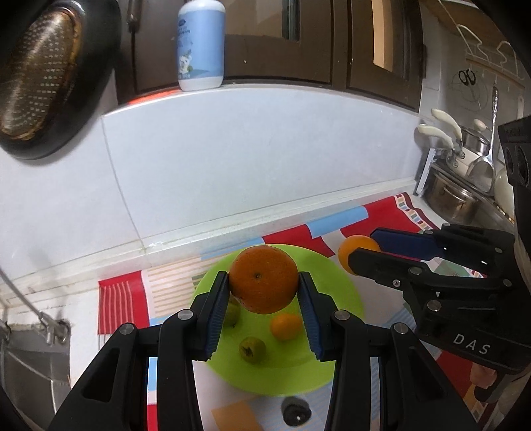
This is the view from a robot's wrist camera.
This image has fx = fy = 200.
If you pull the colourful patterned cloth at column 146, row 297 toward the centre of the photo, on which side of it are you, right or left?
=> Right.
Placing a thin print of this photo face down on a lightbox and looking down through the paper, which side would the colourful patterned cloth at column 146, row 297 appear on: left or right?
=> Right.
